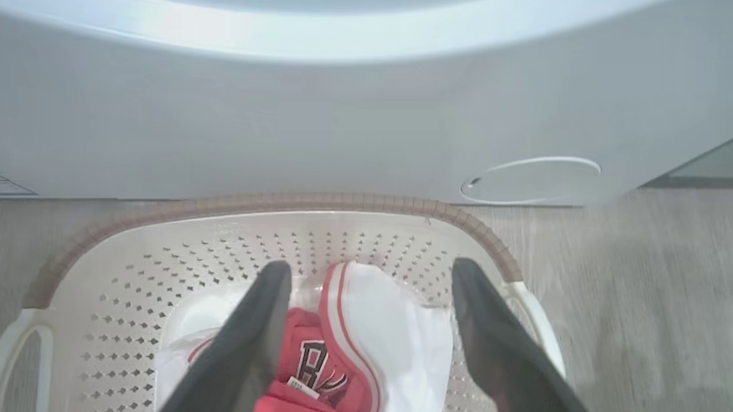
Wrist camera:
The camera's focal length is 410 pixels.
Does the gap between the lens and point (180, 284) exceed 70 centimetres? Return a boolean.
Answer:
false
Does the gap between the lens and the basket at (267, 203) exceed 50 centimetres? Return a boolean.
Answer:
false
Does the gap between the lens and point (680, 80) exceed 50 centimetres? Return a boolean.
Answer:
false
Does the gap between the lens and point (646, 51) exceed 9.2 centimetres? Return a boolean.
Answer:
true
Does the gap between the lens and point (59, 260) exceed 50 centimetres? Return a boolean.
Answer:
false
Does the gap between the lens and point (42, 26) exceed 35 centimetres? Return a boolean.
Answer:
false
